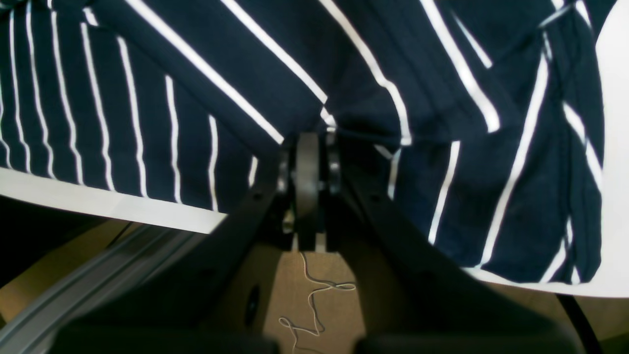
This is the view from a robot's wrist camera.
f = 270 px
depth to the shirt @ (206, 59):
14.9 centimeters.
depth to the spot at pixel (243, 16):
13.7 centimeters.
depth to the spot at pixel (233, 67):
14.8 centimeters.
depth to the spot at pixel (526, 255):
14.3 centimeters.
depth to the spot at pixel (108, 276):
26.0 centimeters.
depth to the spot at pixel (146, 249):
29.0 centimeters.
